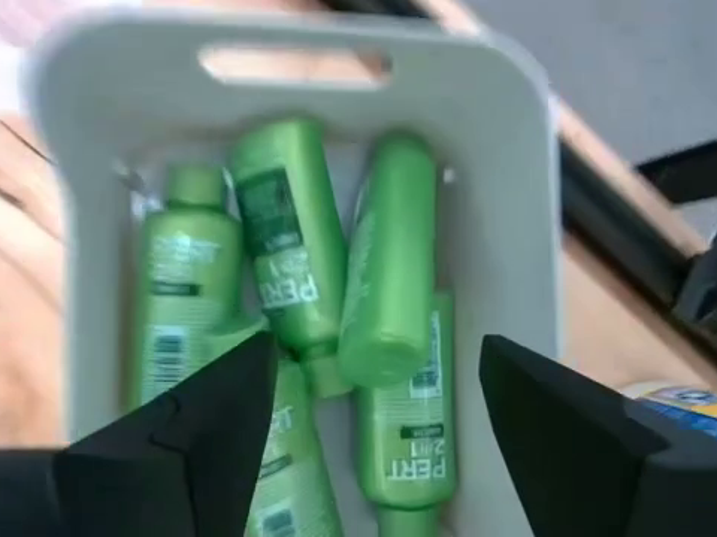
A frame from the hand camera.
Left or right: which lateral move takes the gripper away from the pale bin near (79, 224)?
right

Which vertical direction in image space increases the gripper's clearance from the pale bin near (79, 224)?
down

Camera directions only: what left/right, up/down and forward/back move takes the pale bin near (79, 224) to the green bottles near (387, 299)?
right: 9.3cm; down: 2.2cm; back: 0.2cm

